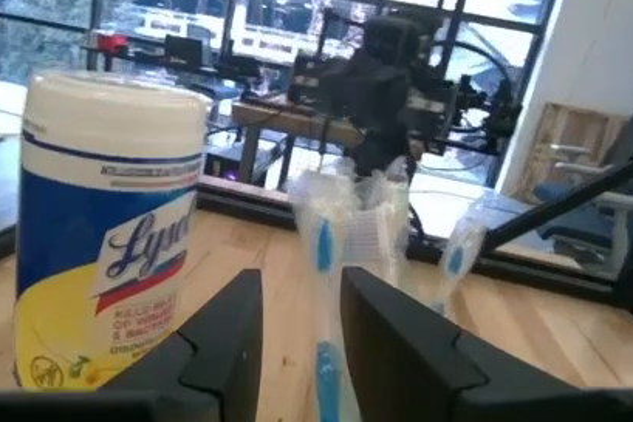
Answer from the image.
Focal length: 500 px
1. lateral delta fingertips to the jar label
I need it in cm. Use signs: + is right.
-10
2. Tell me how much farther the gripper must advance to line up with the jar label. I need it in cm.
16
